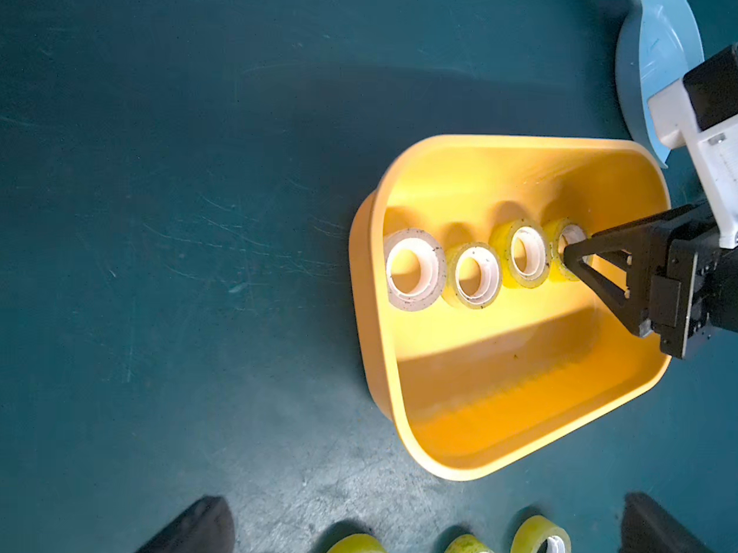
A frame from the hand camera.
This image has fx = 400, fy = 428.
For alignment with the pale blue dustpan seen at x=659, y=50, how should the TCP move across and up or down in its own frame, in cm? Right 21.8 cm, then up 9.0 cm
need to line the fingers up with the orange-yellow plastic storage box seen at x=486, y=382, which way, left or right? Right
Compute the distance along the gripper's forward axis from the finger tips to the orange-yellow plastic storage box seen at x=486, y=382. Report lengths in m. About 0.157 m
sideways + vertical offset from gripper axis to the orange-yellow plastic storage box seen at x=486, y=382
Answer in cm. Right 4.2 cm, then down 11.0 cm
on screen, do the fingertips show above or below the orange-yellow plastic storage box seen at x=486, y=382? Below
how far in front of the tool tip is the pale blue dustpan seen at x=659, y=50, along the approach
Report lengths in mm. About 354 mm
